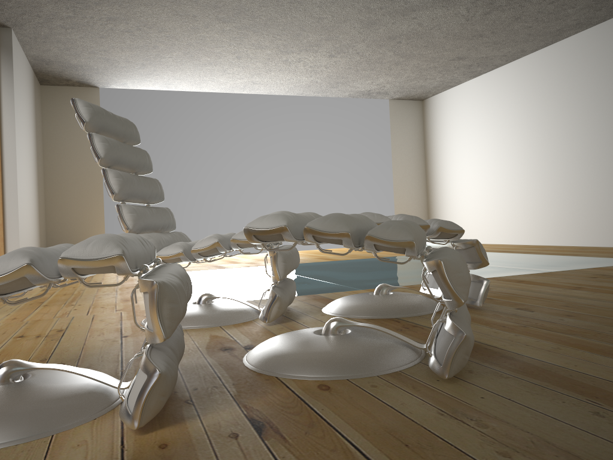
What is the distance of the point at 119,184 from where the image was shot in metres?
2.19

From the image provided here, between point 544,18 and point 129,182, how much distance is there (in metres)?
5.05

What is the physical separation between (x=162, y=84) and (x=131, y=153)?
17.4ft

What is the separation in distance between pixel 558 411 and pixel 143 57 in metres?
6.13

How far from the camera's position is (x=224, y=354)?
1.67 metres

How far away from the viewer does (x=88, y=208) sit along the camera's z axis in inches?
287

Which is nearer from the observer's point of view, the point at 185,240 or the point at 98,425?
the point at 98,425

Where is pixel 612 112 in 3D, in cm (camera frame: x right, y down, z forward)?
(329, -110, 572)

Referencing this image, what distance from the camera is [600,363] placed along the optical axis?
1.38 metres

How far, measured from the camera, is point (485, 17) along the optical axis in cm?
547

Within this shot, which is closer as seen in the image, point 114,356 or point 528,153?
point 114,356

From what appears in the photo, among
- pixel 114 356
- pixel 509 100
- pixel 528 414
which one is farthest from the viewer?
pixel 509 100

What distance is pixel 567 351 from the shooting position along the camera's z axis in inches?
59.7

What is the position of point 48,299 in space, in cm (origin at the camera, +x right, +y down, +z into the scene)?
(-164, 54, 337)

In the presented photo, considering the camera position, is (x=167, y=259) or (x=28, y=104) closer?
(x=167, y=259)

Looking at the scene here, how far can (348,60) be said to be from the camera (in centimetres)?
669

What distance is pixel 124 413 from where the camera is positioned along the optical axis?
3.48 ft

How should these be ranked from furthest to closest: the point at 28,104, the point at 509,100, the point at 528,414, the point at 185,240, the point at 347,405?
the point at 509,100 > the point at 28,104 > the point at 185,240 > the point at 347,405 > the point at 528,414

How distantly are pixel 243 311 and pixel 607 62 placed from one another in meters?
5.34

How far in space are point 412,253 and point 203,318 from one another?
116 centimetres

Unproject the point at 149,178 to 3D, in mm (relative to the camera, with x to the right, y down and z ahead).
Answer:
(-755, -172, 2549)

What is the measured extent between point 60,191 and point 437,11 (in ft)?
17.4

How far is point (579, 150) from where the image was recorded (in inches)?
241
